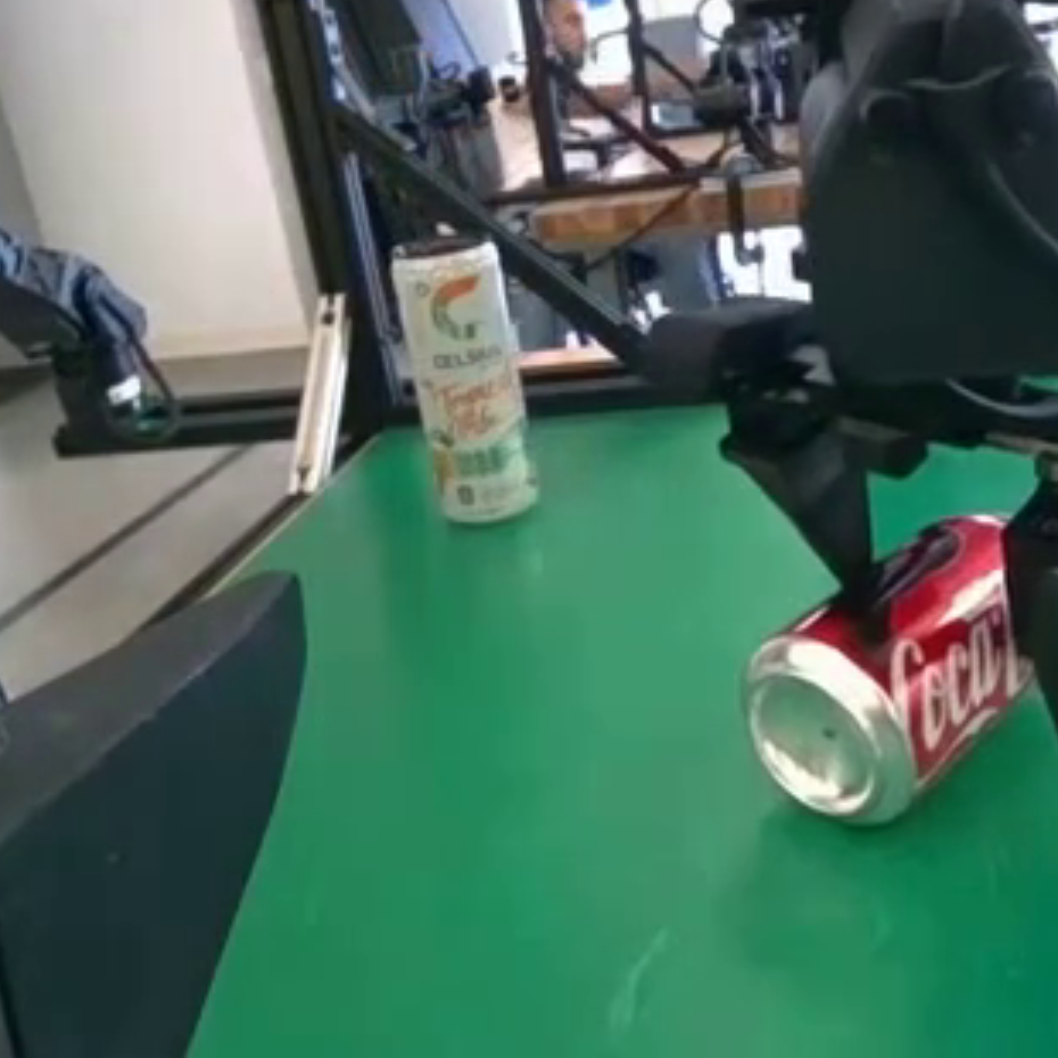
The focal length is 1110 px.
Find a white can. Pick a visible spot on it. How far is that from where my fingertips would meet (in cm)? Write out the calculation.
Where the fingertips would meet: at (700, 638), depth ≈ 10.9 cm
White can: at (448, 281), depth ≈ 59.7 cm
Forward = object depth - fingertip depth = 59.7 - 10.9 = 48.8 cm
Right of the fingertips ≈ -8.8 cm
Down from the fingertips ≈ -10.8 cm
Straight-line distance = sqrt(forward^2 + right^2 + down^2) = sqrt(48.8^2 + (-8.8)^2 + (-10.8)^2) = 50.7 cm
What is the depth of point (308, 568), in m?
0.616
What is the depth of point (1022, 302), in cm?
21.6
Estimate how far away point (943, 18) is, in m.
0.202
